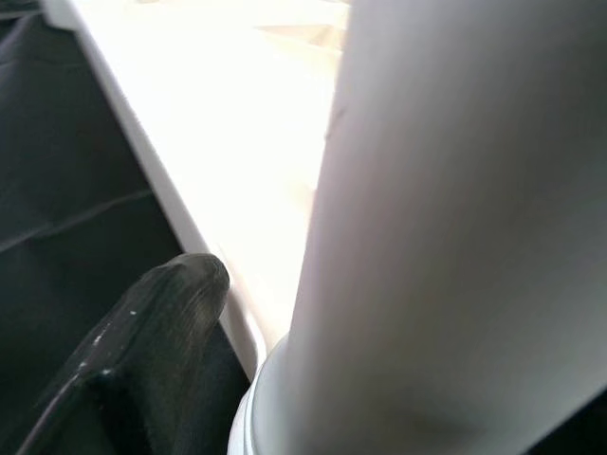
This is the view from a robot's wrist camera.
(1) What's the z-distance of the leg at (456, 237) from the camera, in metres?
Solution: 0.086 metres
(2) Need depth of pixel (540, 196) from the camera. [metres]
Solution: 0.081 metres
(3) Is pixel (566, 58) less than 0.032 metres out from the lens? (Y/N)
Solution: N
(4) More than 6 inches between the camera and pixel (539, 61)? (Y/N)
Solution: N
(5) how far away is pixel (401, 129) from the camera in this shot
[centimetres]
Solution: 9.7 centimetres
